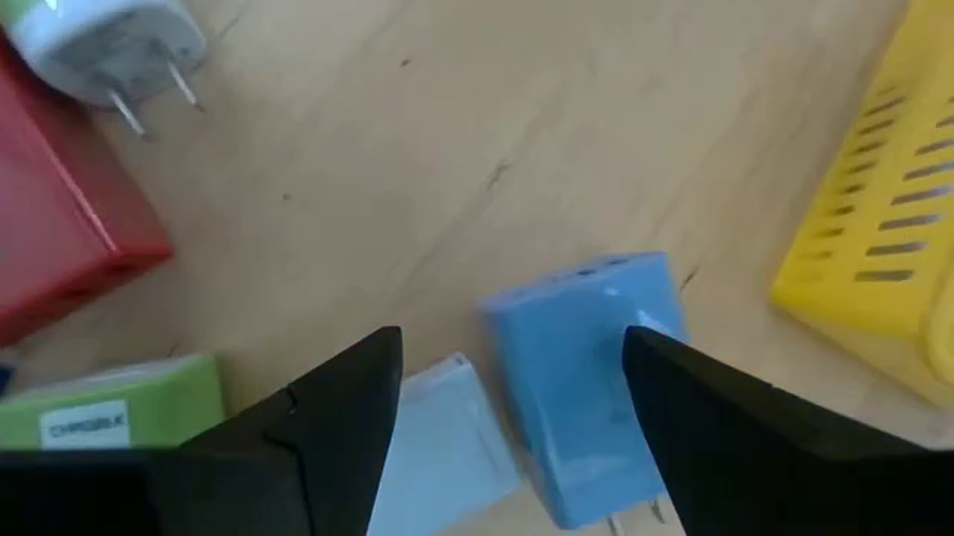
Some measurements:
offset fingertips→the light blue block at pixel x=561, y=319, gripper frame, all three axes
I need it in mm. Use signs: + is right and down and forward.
+9, -8, +0
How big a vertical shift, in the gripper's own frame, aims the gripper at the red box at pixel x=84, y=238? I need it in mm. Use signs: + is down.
-30
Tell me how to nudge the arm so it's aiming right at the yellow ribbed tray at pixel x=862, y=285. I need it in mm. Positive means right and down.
+85, -10
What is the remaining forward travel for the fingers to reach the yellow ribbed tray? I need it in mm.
13
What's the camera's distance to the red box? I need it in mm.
89
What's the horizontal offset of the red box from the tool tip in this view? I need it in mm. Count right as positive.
-83
